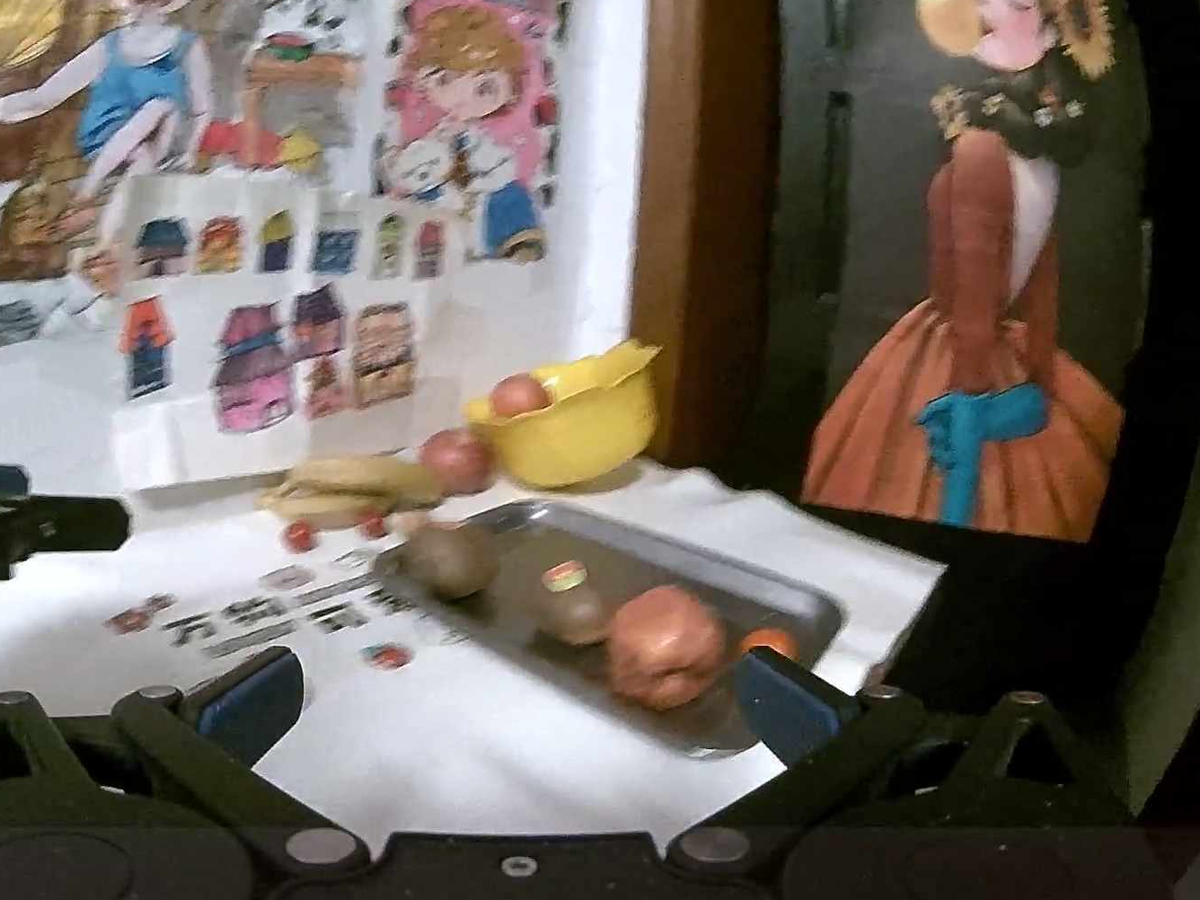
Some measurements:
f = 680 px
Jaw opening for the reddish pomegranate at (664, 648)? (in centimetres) 7.0 centimetres
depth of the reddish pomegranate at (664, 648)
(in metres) 0.338 metres
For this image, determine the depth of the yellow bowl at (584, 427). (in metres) 0.640 metres
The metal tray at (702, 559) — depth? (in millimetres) 517 millimetres
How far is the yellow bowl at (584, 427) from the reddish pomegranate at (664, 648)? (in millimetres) 335 millimetres
